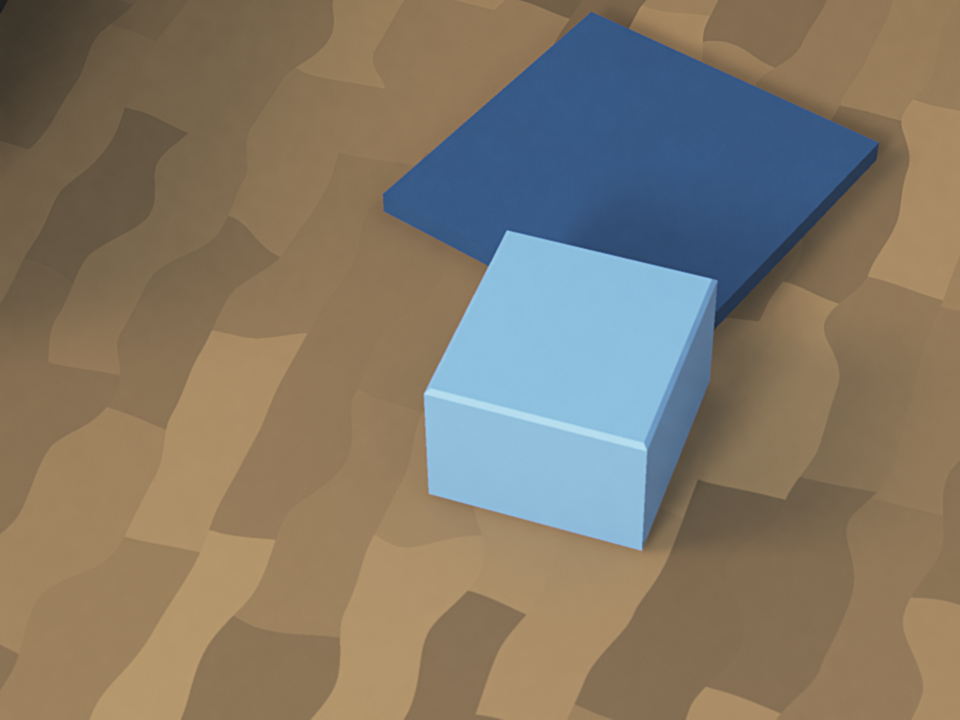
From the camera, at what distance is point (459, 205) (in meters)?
0.596

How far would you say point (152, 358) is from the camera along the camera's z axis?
0.570 meters

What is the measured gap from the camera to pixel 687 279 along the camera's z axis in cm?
53.5

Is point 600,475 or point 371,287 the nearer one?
point 600,475

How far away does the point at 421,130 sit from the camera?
2.049 feet

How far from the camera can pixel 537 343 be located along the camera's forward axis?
52.2 cm

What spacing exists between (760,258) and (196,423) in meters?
0.142

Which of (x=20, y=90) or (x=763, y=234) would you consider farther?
(x=20, y=90)

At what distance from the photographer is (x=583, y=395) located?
0.512 meters

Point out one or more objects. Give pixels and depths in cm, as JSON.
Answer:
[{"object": "block", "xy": [570, 388], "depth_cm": 51.3}]

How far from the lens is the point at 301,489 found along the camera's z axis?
541 millimetres

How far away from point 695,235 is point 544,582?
0.359ft

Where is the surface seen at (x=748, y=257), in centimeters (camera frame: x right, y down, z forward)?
(6.5, -2.5, 58.2)

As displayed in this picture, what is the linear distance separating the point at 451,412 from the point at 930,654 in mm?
114

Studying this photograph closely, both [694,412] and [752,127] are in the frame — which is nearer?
[694,412]

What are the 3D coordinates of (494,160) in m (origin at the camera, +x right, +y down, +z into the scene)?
(0.004, -0.051, 0.607)

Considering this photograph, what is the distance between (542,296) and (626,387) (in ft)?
0.108

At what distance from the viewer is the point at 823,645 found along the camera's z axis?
50.9cm
